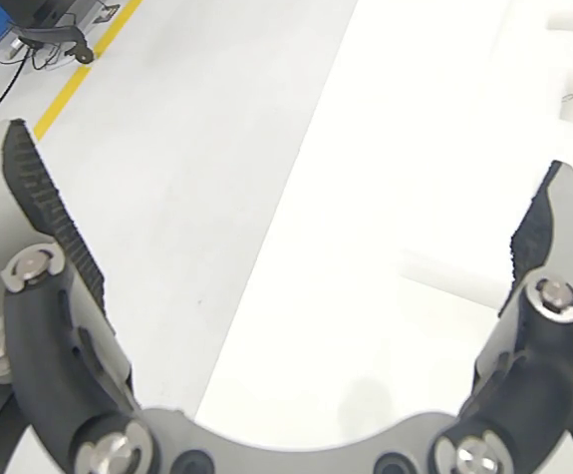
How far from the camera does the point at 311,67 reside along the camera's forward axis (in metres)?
1.393

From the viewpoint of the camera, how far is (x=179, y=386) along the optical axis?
1.044m

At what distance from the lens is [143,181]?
1419 mm

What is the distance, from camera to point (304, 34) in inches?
58.49

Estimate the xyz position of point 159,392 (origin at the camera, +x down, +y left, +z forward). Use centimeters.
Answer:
(31.3, 25.9, 105.5)

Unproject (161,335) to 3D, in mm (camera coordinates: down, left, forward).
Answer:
(214, 276, 1123)

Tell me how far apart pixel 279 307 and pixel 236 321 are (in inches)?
1.29

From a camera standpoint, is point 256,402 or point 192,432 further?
point 256,402

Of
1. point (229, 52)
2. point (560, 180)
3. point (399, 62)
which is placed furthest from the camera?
point (229, 52)

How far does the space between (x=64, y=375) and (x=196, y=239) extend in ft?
3.819

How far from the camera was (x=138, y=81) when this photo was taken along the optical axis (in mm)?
1721

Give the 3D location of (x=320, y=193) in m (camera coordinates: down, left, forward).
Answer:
(-0.036, -0.028, 0.392)

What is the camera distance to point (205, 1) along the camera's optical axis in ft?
6.074

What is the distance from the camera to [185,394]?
3.382ft

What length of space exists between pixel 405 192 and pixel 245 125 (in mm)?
1069

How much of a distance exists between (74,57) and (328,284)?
2009mm

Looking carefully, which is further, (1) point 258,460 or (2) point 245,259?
(2) point 245,259

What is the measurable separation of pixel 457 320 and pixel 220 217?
96.9 centimetres

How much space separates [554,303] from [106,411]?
0.237 ft

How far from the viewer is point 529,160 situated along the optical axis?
1.036 ft

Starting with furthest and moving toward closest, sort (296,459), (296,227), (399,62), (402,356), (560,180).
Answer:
(399,62) → (296,227) → (402,356) → (560,180) → (296,459)

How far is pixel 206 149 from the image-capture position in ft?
4.526

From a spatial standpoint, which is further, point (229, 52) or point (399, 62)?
point (229, 52)
